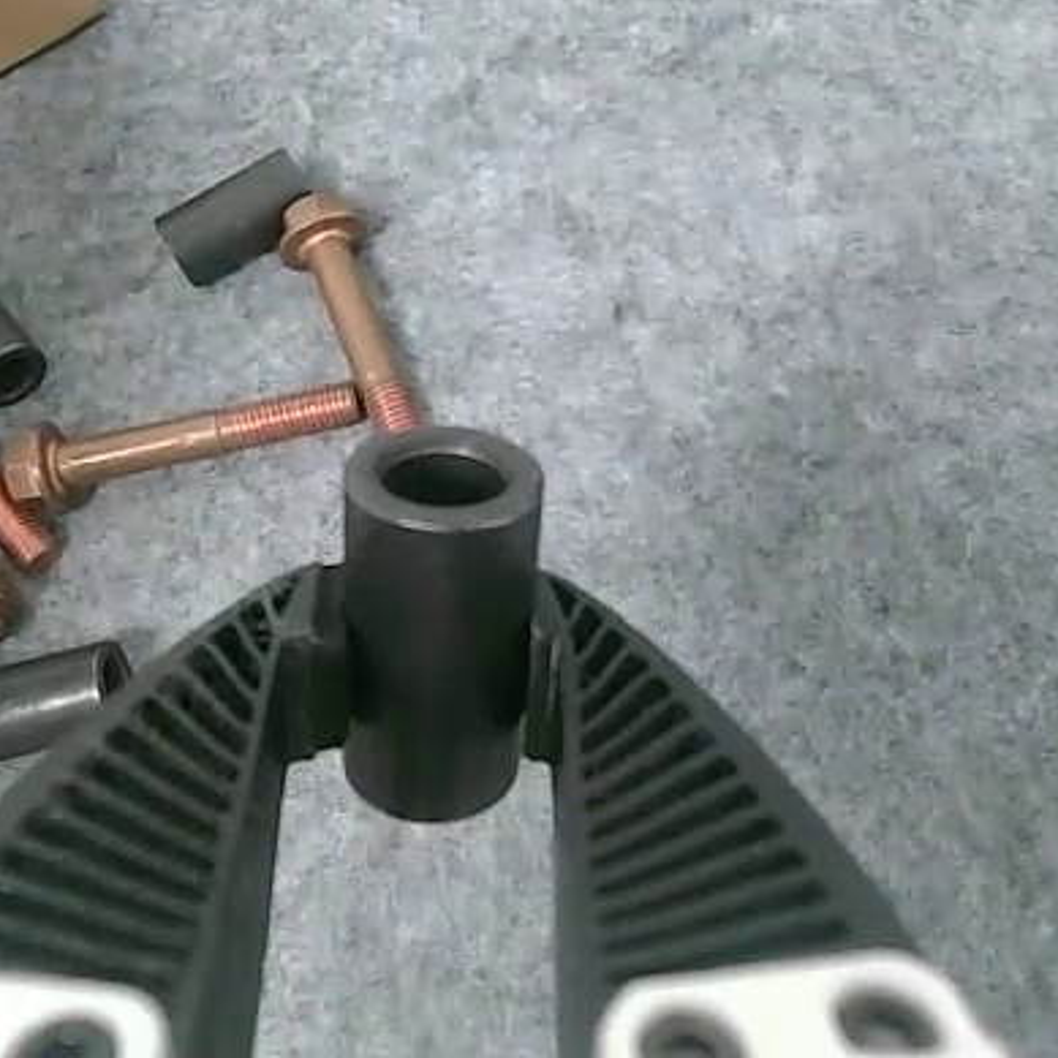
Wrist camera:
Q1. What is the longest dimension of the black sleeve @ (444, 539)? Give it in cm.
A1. 4.2 centimetres.

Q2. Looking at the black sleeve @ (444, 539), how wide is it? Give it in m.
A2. 0.019 metres.

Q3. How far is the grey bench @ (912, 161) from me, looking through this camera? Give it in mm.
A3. 272 millimetres.

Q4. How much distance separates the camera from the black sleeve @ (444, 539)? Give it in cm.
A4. 11.6 centimetres.

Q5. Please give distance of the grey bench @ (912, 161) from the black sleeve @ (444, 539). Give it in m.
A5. 0.195 metres.

